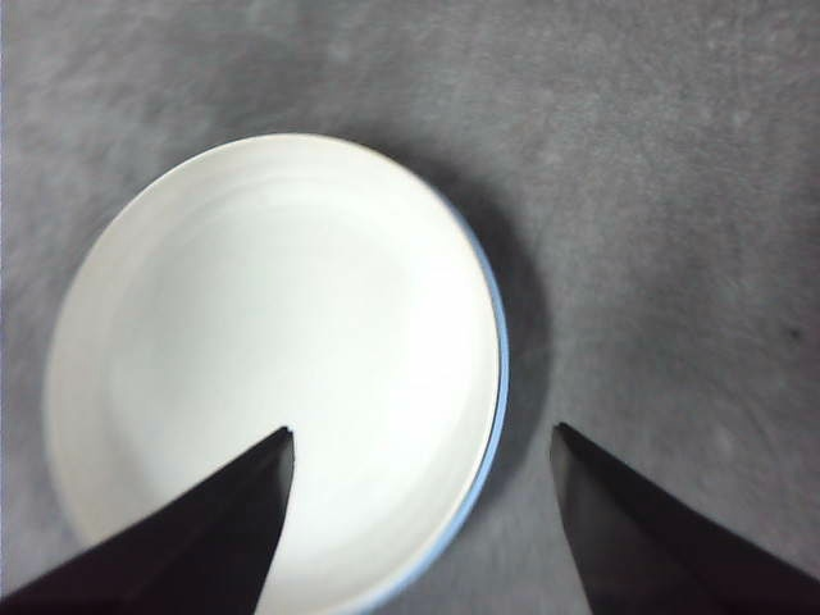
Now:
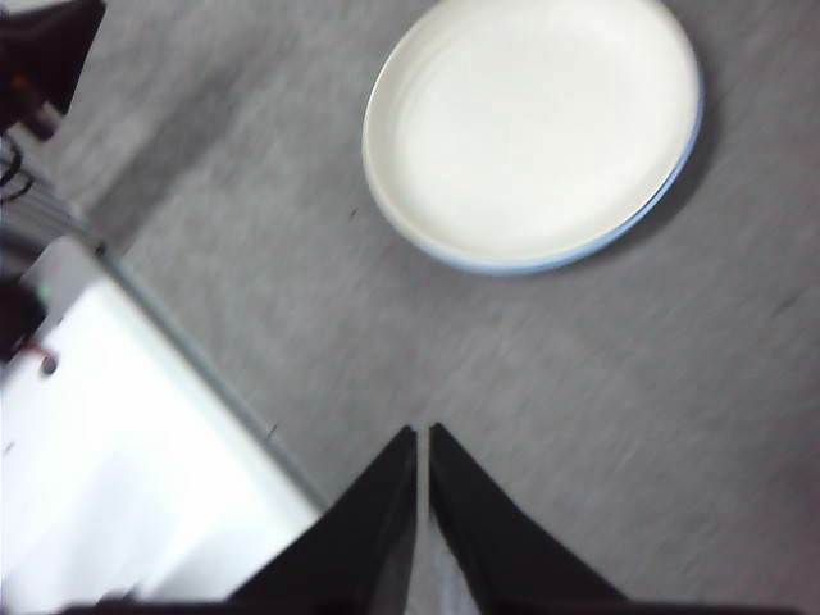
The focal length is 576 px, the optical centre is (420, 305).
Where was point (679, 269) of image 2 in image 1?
[569, 556]
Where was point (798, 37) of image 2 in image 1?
[621, 128]
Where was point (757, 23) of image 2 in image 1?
[557, 121]
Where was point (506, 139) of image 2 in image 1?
[273, 380]
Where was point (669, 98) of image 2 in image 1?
[465, 287]
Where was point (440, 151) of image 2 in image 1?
[190, 419]
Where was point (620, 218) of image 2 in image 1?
[452, 514]
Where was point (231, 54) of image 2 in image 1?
out of view
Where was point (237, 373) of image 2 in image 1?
out of view
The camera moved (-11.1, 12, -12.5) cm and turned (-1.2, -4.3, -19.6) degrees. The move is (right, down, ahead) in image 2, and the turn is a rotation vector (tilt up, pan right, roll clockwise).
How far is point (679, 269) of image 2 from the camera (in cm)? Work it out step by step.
Same point in image 1: (569, 556)
Lens distortion: small
With the camera's turn undone = (569, 556) rotated by (1.2, 4.3, 19.6) degrees = (521, 589)
Shift in y = 589 - 269 = 320 px
Pixels from centre = 589 - 305 = 284 px
Depth = (focal length · move down - pixels from centre · move ahead) / shift = (576 · 12 - 284 · (-12.5)) / 320 = (6912 - (-3550)) / 320 = 10462 / 320 = 32.7 cm
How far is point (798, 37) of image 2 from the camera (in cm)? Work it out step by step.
Same point in image 1: (621, 128)
Lens distortion: small
With the camera's turn undone = (621, 128) rotated by (1.2, 4.3, 19.6) degrees = (724, 197)
Shift in y = 197 - 37 = 160 px
Pixels from centre = 197 - 305 = -108 px
Depth = (focal length · move down - pixels from centre · move ahead) / shift = (576 · 12 - (-108) · (-12.5)) / 160 = (6912 - 1350) / 160 = 5562 / 160 = 34.8 cm
